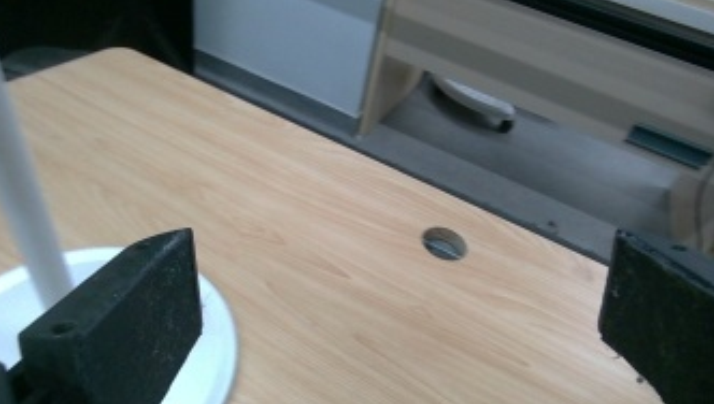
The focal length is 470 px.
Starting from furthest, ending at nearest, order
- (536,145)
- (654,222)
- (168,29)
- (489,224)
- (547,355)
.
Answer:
(536,145) > (654,222) > (168,29) > (489,224) > (547,355)

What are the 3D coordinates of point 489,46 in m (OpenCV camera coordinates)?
(0.383, -0.451, 1.364)

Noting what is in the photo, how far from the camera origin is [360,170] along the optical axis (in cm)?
56.6

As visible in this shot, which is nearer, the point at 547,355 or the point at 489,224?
the point at 547,355

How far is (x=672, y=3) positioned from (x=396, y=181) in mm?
925

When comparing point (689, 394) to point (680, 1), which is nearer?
point (689, 394)

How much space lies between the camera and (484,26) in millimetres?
1341

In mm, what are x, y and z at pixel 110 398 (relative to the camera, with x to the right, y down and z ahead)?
(-35, 28, 65)

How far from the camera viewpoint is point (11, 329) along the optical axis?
1.078 feet

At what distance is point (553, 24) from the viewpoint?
125.4cm

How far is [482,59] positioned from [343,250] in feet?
3.655

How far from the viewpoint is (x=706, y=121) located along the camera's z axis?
3.938 ft

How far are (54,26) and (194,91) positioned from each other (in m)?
1.418

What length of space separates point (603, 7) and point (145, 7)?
1.280 metres

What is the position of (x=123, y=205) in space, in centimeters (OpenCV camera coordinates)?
(-22.6, 0.3, 45.3)

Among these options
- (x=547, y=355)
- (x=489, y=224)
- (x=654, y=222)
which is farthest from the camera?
(x=654, y=222)

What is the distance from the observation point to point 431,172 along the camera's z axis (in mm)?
1619

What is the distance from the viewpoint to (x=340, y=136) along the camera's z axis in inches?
67.60

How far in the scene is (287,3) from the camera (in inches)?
62.93

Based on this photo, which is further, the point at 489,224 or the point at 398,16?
the point at 398,16

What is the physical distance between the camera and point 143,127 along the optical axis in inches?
21.69

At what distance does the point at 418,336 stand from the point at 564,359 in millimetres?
134

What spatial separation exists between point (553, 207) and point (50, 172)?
4.918 feet
